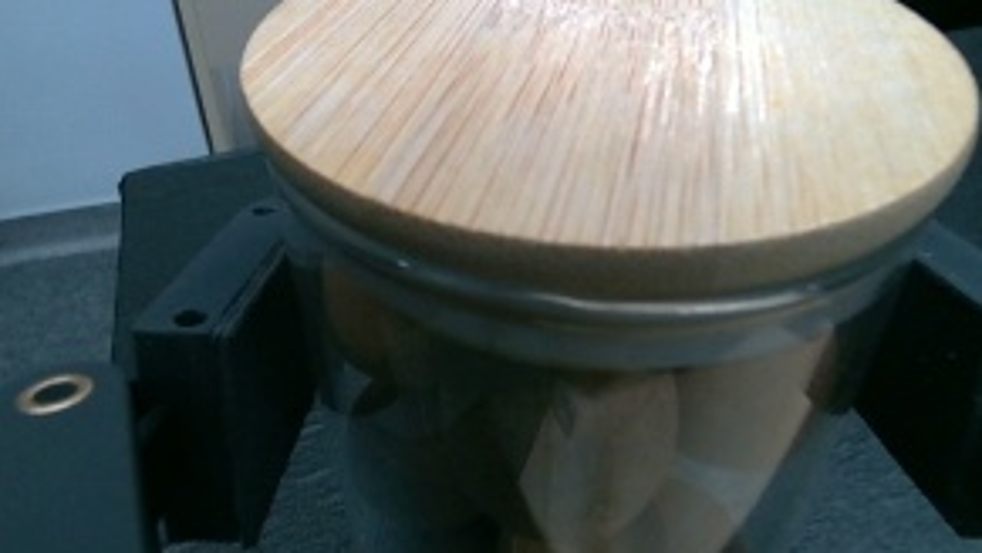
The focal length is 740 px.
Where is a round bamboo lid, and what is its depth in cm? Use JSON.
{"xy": [605, 112], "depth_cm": 6.3}
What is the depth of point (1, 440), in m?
0.059
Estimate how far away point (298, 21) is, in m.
0.078
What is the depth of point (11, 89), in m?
1.363
